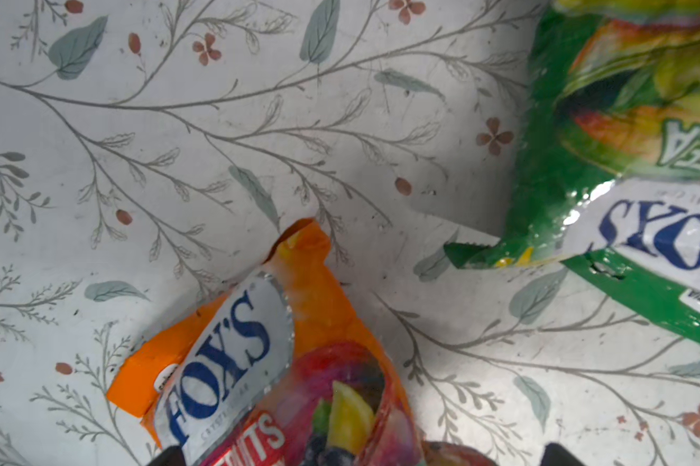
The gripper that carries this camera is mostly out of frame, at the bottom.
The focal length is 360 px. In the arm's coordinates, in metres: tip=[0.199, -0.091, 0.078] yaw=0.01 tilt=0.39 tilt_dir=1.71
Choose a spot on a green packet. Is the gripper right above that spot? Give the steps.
Green packet: at (694, 142)
Spot straight below the gripper: (369, 366)
Gap right in the image ≈ 0.089 m
Gap up in the image ≈ 0.079 m
Image right, in the arm's axes = (cos(yaw), sin(yaw)) = (cos(0.01), sin(0.01)) = (1.000, 0.010)
Image up, in the arm's axes = (-sin(yaw), cos(yaw)) = (-0.010, 1.000)
Move = gap right × image right + gap up × image up = 0.089 × (1.000, 0.010) + 0.079 × (-0.010, 1.000) = (0.088, 0.080) m
New position = tip + move = (0.199, -0.091) + (0.088, 0.080) = (0.287, -0.011) m
Distance to move = √(0.088² + 0.080²) = 0.119 m
Lined up (within 0.02 m)? 0.119 ≥ 0.02, so no
